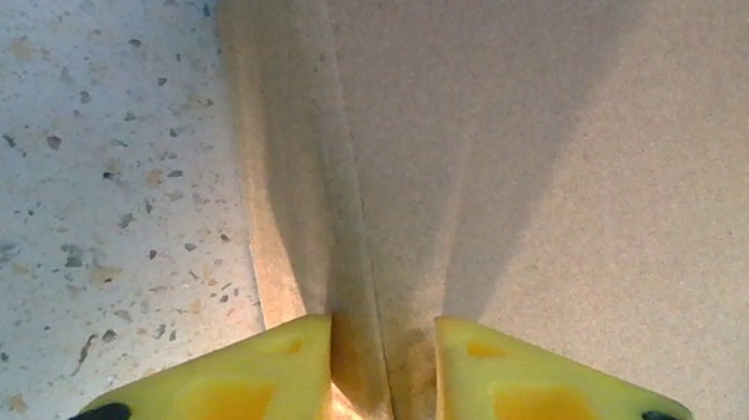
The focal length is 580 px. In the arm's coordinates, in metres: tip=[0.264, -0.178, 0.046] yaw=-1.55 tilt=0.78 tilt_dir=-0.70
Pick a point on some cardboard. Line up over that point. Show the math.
Cardboard: pixel (558, 131)
Going straight down, the gripper lands at: (383, 349)
Offset right in the image ≈ 0.037 m
Offset up in the image ≈ 0.037 m
Image right, in the arm's axes = (cos(yaw), sin(yaw)) = (cos(-1.55), sin(-1.55)) = (0.021, -1.000)
Image up, in the arm's axes = (-sin(yaw), cos(yaw)) = (1.000, 0.021)
Move = offset right · image right + offset up · image up = 0.037 · (0.021, -1.000) + 0.037 · (1.000, 0.021) = (0.038, -0.036) m
Target = tip + move = (0.264, -0.178) + (0.038, -0.036) = (0.302, -0.214) m
Length of the move = √(0.038² + (-0.036)²) = 0.052 m
Lined up to begin with (within 0.02 m)? 0.052 ≥ 0.02, so no
